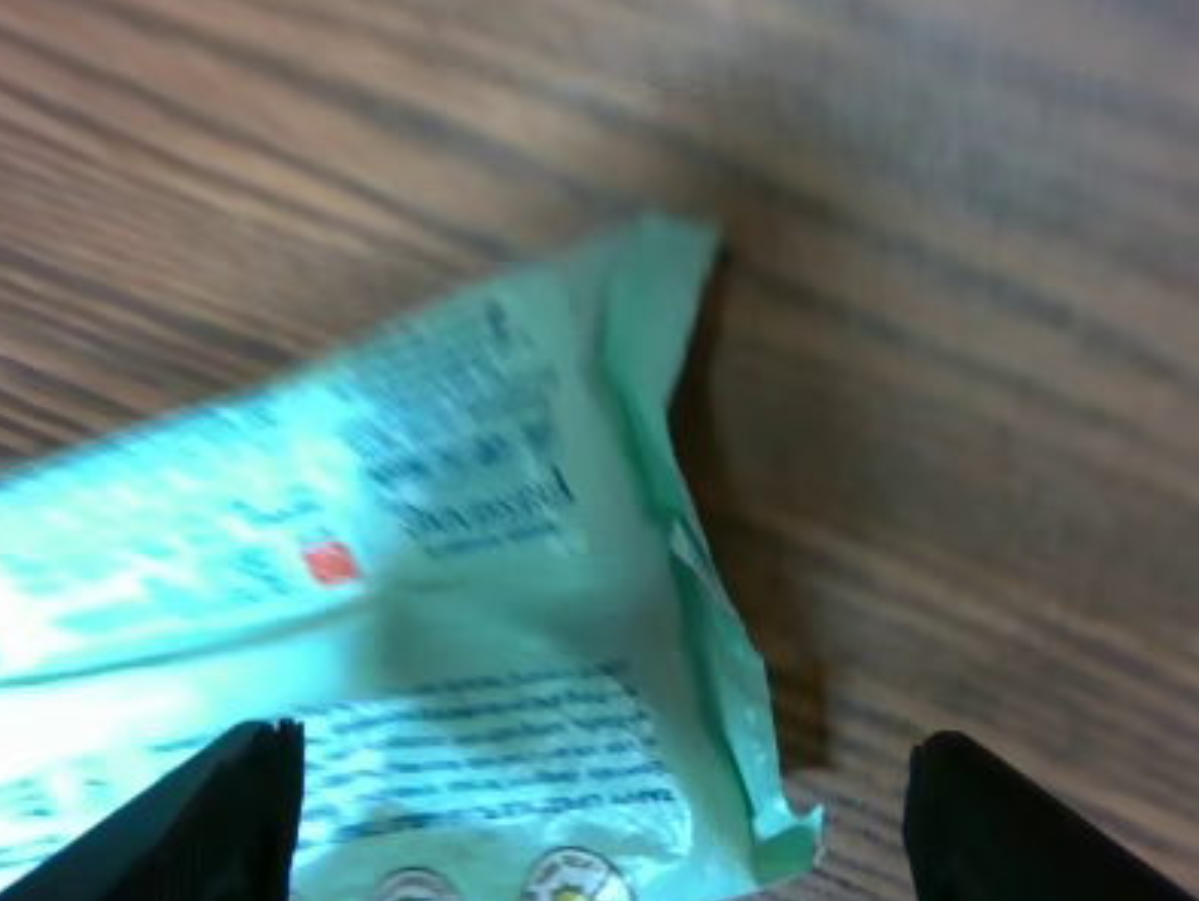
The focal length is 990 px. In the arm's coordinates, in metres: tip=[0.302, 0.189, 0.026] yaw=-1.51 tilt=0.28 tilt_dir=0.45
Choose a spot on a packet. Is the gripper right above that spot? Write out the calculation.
Packet: at (378, 552)
Where the gripper would land: (636, 645)
Gap right in the picture ~ -0.028 m
Gap up in the picture ~ 0.017 m
Picture right, in the arm's axes = (cos(yaw), sin(yaw)) = (cos(-1.51), sin(-1.51)) = (0.061, -0.998)
Picture up, in the arm's axes = (-sin(yaw), cos(yaw)) = (0.998, 0.061)
Move = gap right * picture right + gap up * picture up = -0.028 * (0.061, -0.998) + 0.017 * (0.998, 0.061) = (0.015, 0.029) m
Target = tip + move = (0.302, 0.189) + (0.015, 0.029) = (0.317, 0.218) m
Length of the move = sqrt(0.015**2 + 0.029**2) = 0.033 m
Lined up (within 0.02 m)? 0.033 >= 0.02, so no
